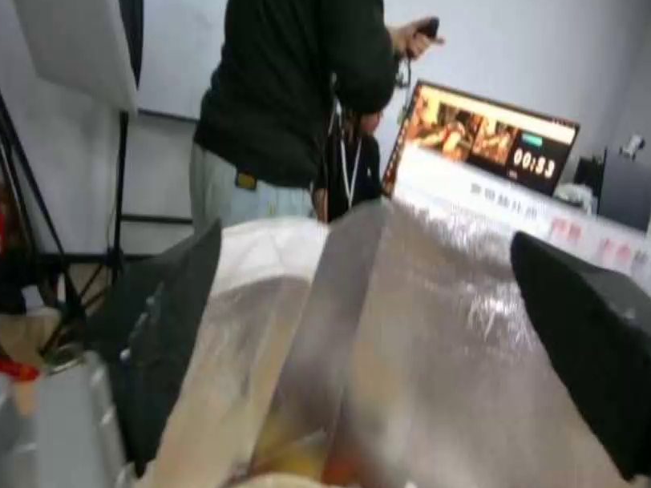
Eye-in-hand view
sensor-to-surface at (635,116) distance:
435 cm
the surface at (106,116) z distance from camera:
237 cm
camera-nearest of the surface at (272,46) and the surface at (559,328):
The surface at (559,328)
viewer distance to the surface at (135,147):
245 cm
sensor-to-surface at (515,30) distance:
343 cm
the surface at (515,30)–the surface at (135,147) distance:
321 cm
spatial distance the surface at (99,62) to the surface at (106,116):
116 cm
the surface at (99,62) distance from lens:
135 cm
